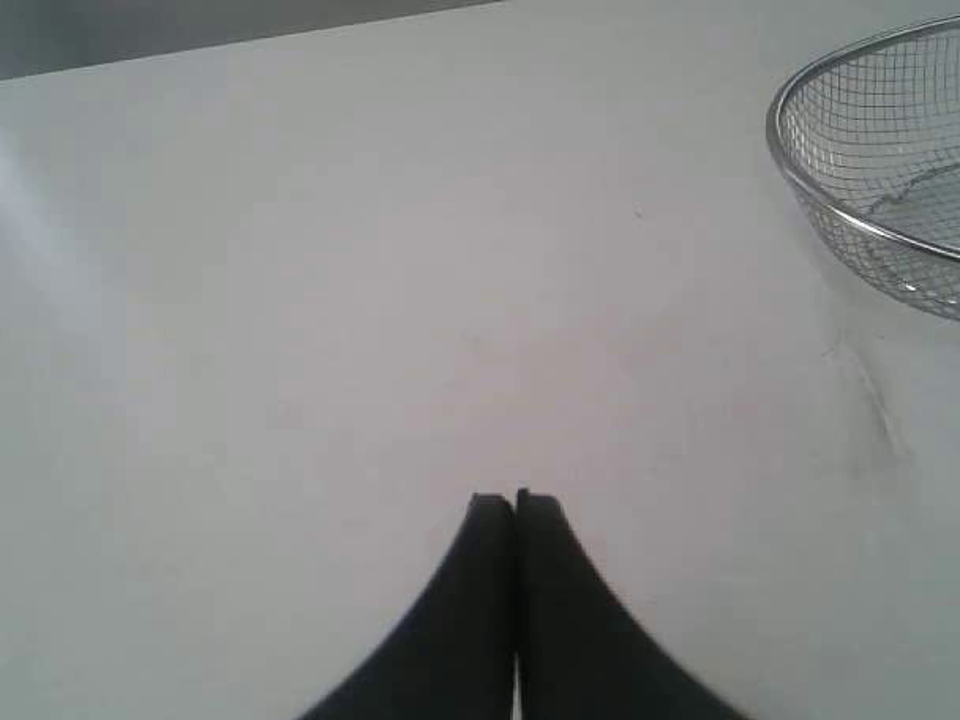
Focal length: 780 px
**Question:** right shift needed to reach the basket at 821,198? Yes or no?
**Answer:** Yes

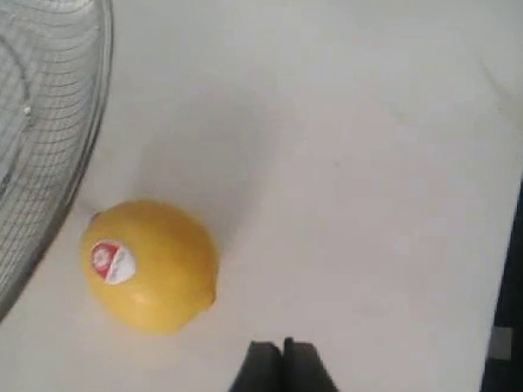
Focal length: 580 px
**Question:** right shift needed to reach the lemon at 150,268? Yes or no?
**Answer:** No

